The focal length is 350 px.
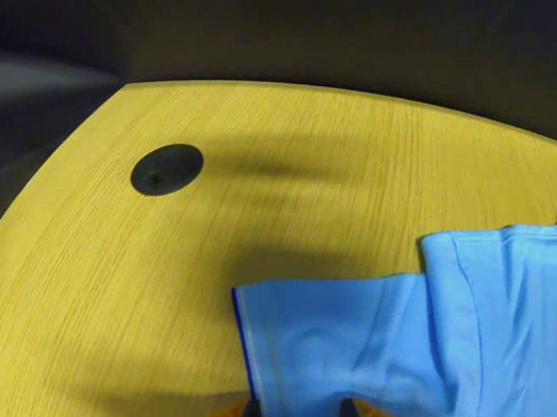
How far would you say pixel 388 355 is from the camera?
136 mm

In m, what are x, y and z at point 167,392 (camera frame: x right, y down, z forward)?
(-0.057, 0.098, 0.140)

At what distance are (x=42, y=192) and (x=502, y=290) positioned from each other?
1.152 feet

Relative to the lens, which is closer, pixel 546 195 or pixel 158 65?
pixel 546 195

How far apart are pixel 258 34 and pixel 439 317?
0.799 ft

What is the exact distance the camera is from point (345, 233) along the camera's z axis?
0.191m

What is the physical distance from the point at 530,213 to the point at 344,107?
170mm

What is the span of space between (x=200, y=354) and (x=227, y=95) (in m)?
0.245

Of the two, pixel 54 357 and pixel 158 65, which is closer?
pixel 54 357

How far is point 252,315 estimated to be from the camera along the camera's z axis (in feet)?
0.519

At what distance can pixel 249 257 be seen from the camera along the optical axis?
0.187 metres

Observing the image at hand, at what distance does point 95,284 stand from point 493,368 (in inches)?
8.97

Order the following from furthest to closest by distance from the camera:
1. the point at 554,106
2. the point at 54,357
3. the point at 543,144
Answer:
the point at 543,144
the point at 554,106
the point at 54,357

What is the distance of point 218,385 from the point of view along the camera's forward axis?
14.1 centimetres

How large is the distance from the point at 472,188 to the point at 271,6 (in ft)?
0.639

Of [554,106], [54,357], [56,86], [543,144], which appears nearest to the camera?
[54,357]

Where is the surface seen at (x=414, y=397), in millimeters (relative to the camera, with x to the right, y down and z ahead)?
(59, 92, 120)

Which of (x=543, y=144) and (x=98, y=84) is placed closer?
(x=543, y=144)

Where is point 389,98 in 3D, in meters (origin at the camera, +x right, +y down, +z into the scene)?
(0.092, -0.113, 0.277)

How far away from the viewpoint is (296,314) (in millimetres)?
157

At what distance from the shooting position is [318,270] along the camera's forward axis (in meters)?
0.177

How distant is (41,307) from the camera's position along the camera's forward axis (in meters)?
0.178

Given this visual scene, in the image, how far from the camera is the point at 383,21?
185 mm
